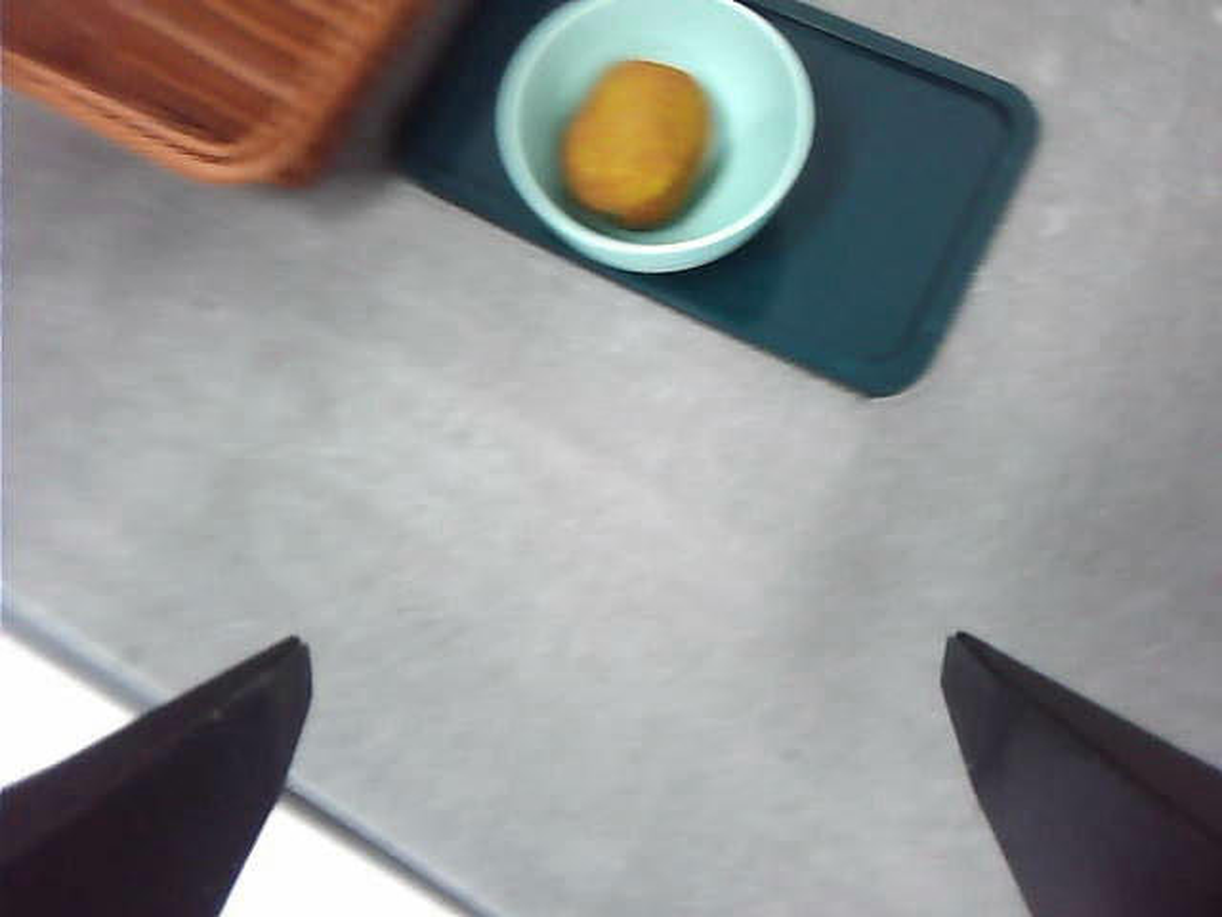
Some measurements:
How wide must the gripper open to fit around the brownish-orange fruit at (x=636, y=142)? About 6.0cm, judging by the image.
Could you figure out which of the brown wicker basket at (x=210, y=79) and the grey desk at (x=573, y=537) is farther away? The brown wicker basket is further.
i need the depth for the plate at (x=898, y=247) Approximately 38.2cm.
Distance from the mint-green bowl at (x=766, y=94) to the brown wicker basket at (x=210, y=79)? I'd say 26.8cm.
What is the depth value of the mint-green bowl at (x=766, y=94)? It's roughly 36.1cm from the lens.
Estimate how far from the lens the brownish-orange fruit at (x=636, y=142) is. That's 35.3cm.
